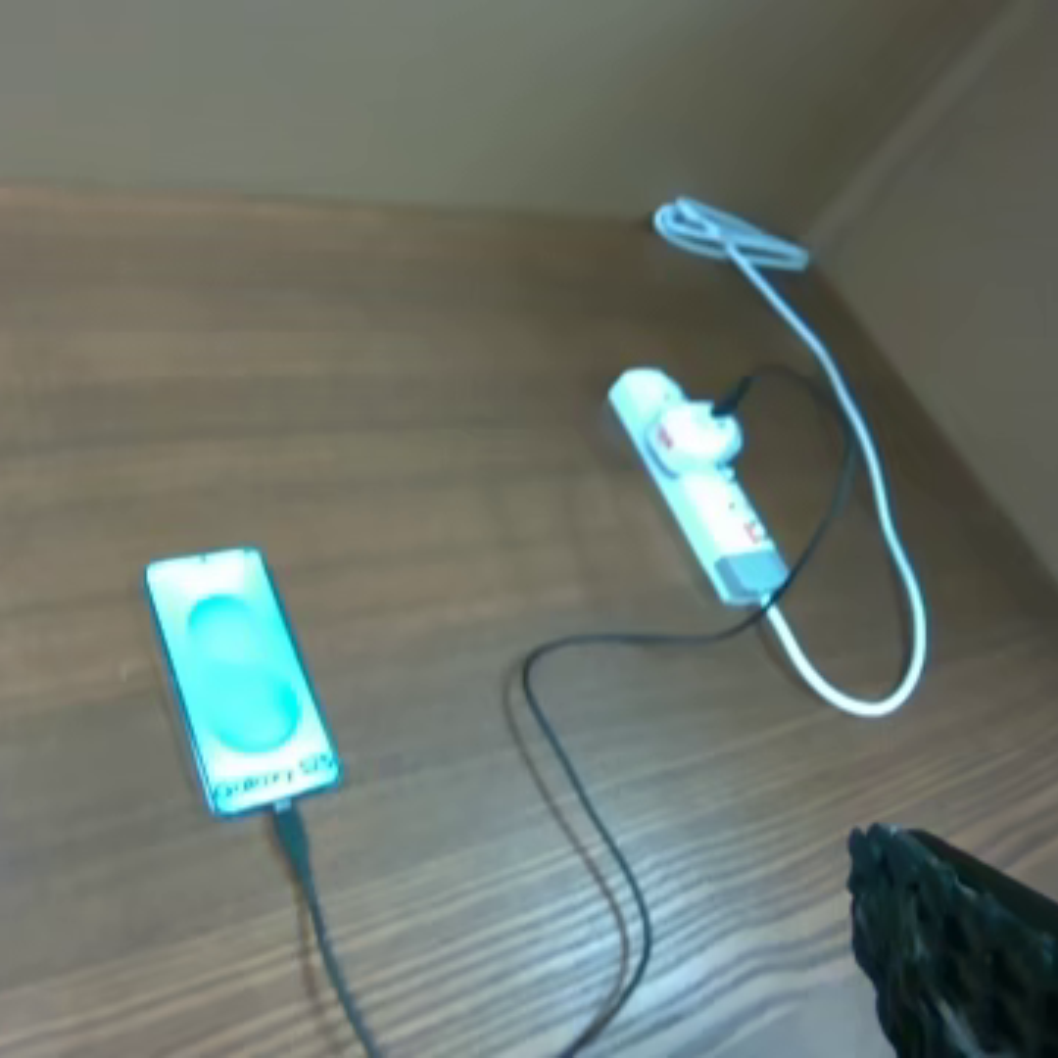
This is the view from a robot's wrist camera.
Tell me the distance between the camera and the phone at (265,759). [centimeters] 48.2cm.
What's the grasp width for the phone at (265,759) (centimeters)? 6.7cm.
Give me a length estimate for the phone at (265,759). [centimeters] 14.1cm.
